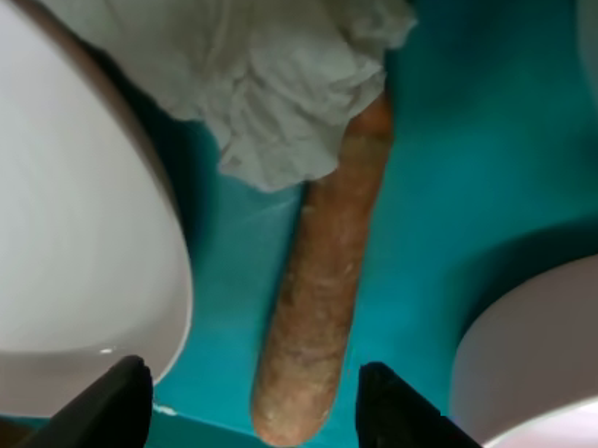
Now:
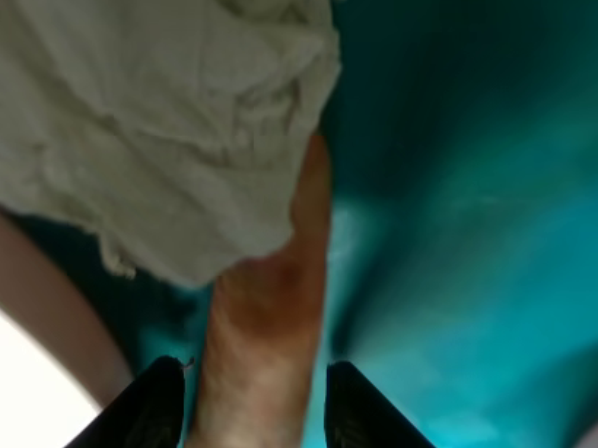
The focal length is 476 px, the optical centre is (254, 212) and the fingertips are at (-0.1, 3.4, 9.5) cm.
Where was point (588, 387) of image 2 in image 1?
[484, 281]
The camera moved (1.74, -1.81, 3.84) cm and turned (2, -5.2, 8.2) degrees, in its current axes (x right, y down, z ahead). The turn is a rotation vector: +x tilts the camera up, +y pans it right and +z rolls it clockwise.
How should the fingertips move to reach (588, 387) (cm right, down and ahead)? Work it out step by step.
Match in image 1: (484, 281)
Lens distortion: small
With the camera's turn undone = (484, 281) rotated by (-2, 5.2, -8.2) degrees = (550, 263)
Parallax in y = 263 - 387 = -124 px
Pixels from centre = 263 - 212 = 51 px
Depth = (focal length * move down - pixels from centre * move ahead) / parallax = (476 * (-1.81) - 51 * 3.84) / (-124) = (-861.56 - 195.84) / (-124) = -1057.4 / (-124) = 8.5 cm
Right of the camera = (x - centre x) * depth / focal length = (588 - 254) * 8.5 / 476 = 6.0 cm
Down from the camera = (y - centre y) * depth / focal length = (387 - 212) * 8.5 / 476 = 3.1 cm
Offset = (right, down, depth) - fingertips = (6.0, 3.1, 8.5) - (-0.1, 3.4, 9.5) = (6.1, -0.3, -1.0) cm
Between the fingers? no
